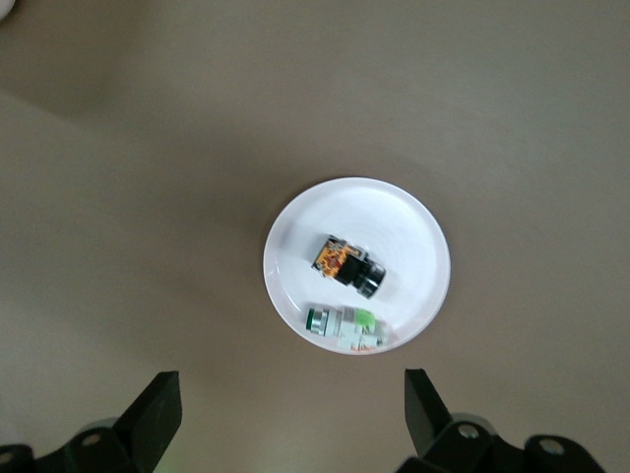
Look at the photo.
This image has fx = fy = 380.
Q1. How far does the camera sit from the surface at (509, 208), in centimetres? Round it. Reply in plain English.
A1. Around 36 centimeters.

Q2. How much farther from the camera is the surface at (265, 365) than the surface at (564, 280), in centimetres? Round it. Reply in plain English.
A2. Looks like 6 centimeters.

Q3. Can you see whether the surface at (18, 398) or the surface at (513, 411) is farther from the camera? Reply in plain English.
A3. That would be the surface at (18, 398).

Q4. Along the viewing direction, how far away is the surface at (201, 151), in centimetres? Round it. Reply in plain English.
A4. Looks like 38 centimeters.

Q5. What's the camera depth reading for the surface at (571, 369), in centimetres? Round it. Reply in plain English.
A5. Roughly 39 centimeters from the viewpoint.

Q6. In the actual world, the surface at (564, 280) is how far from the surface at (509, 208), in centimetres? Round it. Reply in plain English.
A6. 9 centimeters

